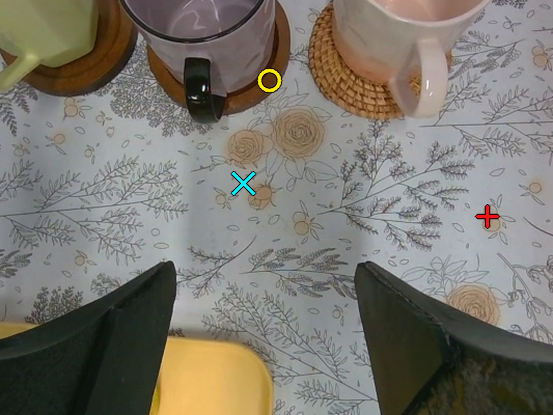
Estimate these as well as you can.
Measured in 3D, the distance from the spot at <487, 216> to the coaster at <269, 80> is 18.9cm.
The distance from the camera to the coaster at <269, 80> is 30.4cm.
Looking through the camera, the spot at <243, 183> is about 30.6cm away.
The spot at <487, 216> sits 30.0cm from the camera.
